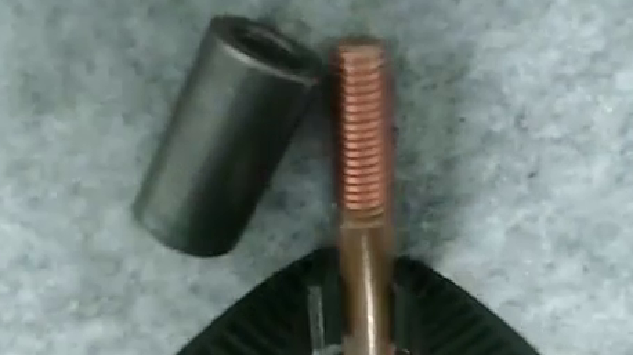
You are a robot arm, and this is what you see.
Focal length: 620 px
> From where this photo was taken, how far away is the black sleeve? (Unit: centimetres)
11.1 centimeters.
> What's the biggest dimension of the black sleeve? (Unit: centimetres)
4.6 centimeters.
> I'd like the distance from the camera to the copper bolt. (Unit: centimetres)
11.3 centimeters.
> Would you say the black sleeve is wider than 5 centimeters? (yes/no)
No.
